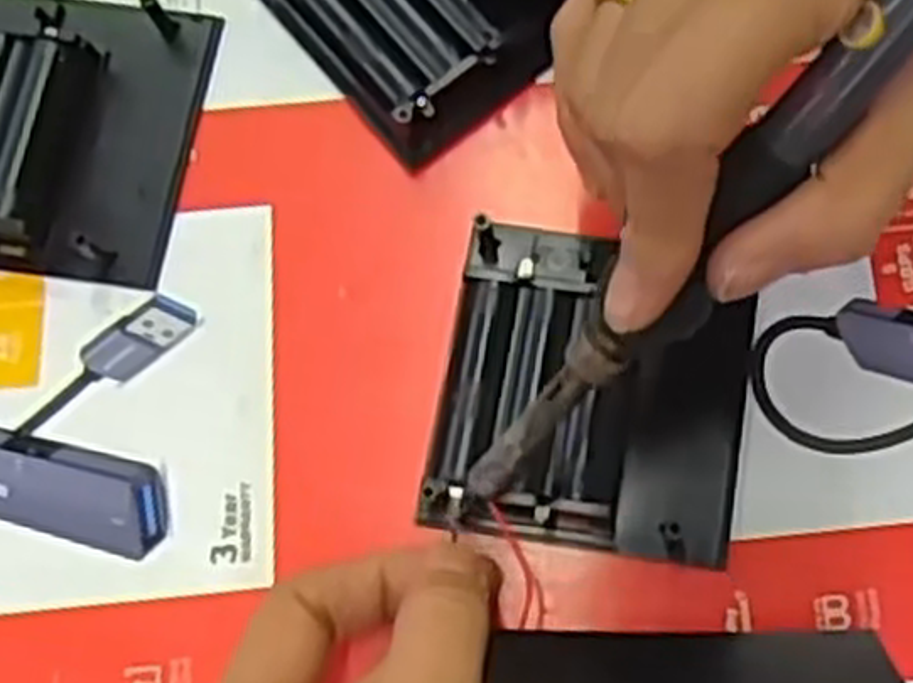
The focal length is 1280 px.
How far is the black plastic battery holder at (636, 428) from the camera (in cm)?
32.4
